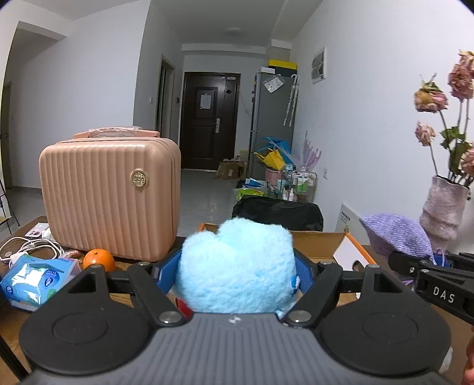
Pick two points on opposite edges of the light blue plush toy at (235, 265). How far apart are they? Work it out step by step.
Physical size: about 6.8 cm
Edges: (178, 262), (296, 269)
Apparent size = sqrt((296 - 178)^2 + (269 - 262)^2) = 118 px
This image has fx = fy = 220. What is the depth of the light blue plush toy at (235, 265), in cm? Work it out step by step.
Depth = focal length * physical size / apparent size = 220 * 6.8 / 118 = 12.7 cm
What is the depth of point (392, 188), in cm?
91.1
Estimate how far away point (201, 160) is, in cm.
473.8
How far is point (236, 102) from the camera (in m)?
4.35
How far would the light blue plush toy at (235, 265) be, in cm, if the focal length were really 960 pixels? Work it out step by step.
Depth = focal length * physical size / apparent size = 960 * 6.8 / 118 = 55.3 cm
